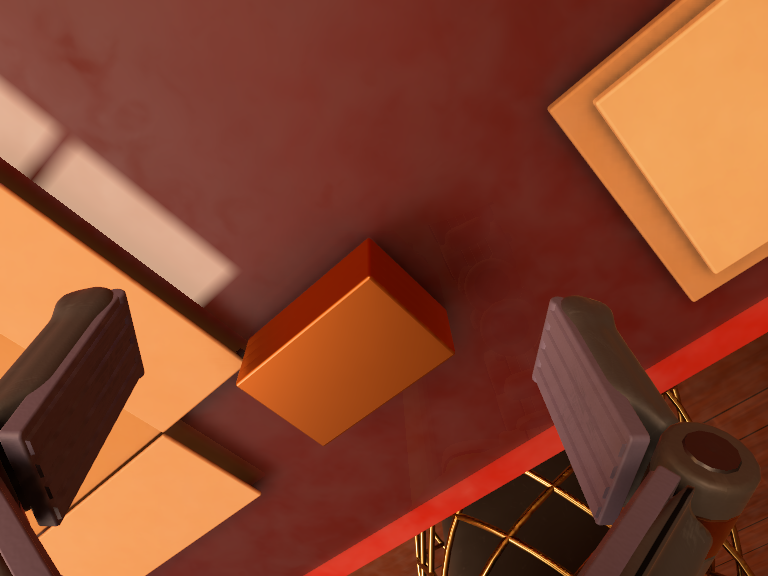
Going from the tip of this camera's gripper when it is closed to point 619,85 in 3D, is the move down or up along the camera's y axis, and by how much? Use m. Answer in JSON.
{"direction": "up", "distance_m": 0.119}

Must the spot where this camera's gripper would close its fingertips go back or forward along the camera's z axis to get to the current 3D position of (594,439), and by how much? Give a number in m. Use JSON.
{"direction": "back", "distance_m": 0.029}

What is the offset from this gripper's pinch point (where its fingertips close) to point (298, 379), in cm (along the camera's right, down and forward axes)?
(-4.5, 4.8, 22.5)

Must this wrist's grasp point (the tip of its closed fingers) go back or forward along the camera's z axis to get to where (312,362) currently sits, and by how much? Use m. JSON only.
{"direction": "forward", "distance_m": 0.218}

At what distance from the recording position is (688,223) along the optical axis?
13.60 inches

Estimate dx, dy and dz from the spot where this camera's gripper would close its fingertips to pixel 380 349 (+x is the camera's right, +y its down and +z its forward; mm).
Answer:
(8, 27, 214)

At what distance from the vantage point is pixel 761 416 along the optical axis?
148.8 centimetres

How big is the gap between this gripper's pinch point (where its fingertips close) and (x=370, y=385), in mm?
235

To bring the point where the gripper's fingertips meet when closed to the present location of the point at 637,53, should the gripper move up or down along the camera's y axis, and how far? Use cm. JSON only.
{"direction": "up", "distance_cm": 13.7}

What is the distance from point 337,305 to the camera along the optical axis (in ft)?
1.088

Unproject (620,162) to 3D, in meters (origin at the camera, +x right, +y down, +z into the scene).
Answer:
(0.140, -0.074, 0.334)

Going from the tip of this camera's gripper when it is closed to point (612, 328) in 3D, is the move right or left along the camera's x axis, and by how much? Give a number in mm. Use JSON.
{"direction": "right", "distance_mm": 59}

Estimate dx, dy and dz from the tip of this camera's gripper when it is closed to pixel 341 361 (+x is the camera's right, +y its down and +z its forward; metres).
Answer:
(-0.017, 0.035, 0.218)

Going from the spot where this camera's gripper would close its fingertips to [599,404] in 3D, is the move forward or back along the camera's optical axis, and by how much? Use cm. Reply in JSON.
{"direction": "back", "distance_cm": 3.1}

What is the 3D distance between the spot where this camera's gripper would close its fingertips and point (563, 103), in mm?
239

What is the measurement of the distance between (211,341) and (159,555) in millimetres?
259

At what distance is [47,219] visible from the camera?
33.9 cm

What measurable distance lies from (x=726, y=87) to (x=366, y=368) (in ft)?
0.846

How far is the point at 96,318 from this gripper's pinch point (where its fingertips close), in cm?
5.3

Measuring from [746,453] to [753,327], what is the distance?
39.7 centimetres
